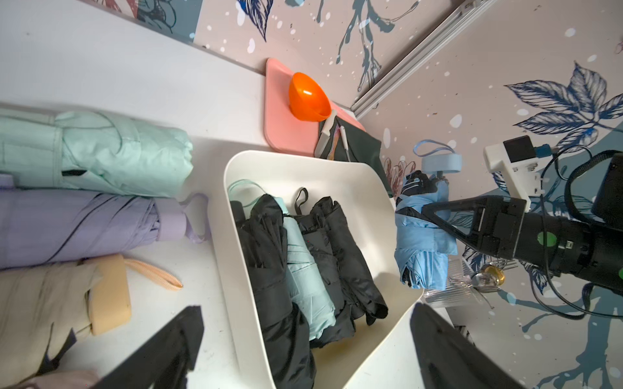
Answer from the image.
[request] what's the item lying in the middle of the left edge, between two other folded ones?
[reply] a folded purple umbrella
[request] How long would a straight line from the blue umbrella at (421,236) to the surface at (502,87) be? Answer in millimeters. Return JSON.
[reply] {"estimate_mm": 516}
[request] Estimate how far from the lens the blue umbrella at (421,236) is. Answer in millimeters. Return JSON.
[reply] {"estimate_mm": 310}
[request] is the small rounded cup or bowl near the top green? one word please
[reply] no
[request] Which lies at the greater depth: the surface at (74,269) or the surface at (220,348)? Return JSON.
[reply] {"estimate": "surface at (220,348)"}
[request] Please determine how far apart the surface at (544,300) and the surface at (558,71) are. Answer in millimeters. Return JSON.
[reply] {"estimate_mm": 498}
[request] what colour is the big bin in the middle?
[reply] white
